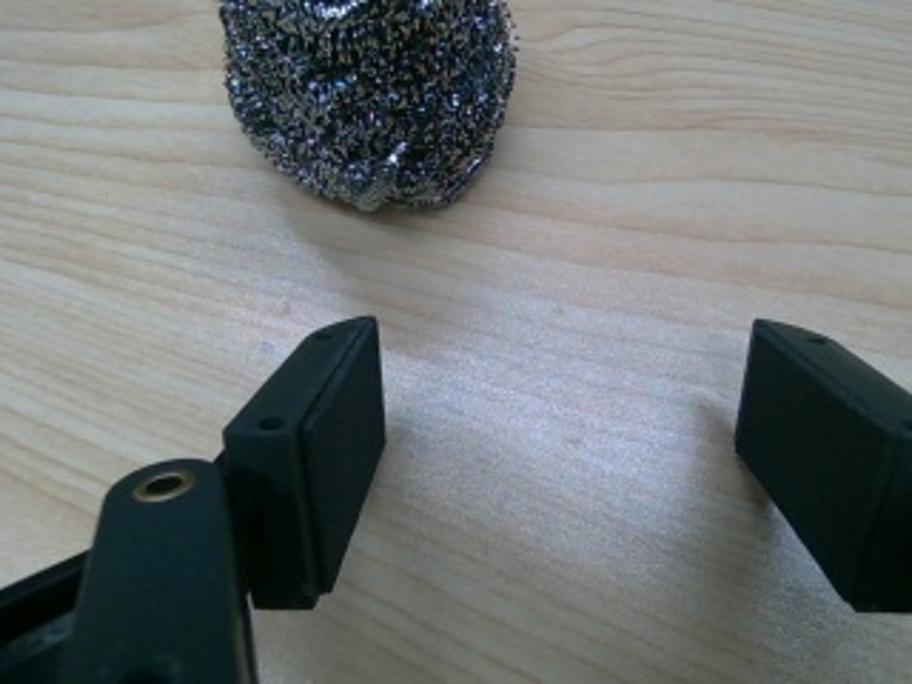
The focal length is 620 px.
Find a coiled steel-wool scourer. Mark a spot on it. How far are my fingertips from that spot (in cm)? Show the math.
Where the fingertips would meet: at (561, 377), depth ≈ 11.2 cm
Coiled steel-wool scourer: at (369, 78), depth ≈ 10.0 cm
Forward = object depth - fingertip depth = 10.0 - 11.2 = -1.2 cm
Right of the fingertips ≈ -3.2 cm
Down from the fingertips ≈ -4.9 cm
Total distance = √(forward² + right² + down²) = √((-1.2)² + (-3.2)² + (-4.9)²) = 6.0 cm
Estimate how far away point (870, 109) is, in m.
0.151
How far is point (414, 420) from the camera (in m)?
0.111
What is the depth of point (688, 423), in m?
0.111
